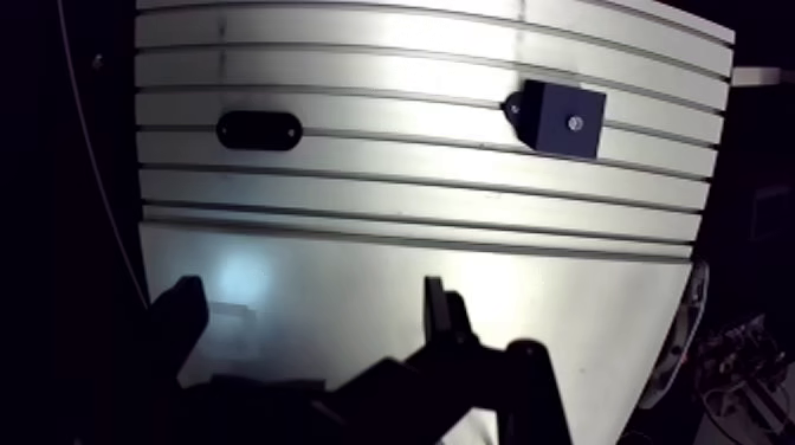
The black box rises 8 centimeters from the table.
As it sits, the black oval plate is 2 centimeters tall.
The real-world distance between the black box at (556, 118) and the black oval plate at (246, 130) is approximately 34 centimeters.
